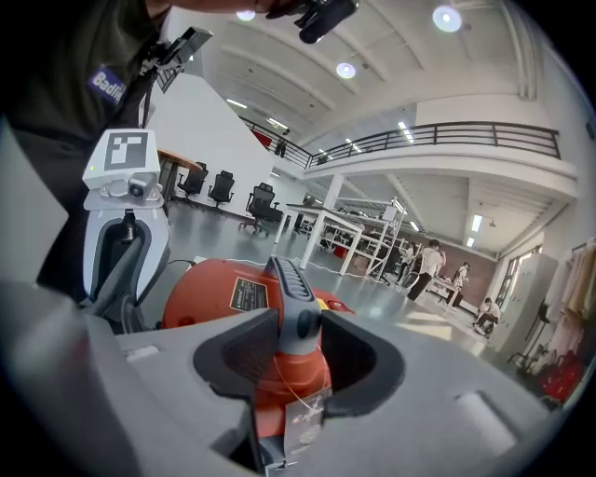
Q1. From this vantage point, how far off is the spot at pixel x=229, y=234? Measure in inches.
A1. 73.6 in

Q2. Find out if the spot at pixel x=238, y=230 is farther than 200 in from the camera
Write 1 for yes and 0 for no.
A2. 0

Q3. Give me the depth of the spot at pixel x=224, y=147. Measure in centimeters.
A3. 309.1 cm

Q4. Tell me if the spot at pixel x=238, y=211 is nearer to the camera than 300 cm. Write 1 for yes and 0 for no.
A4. 0

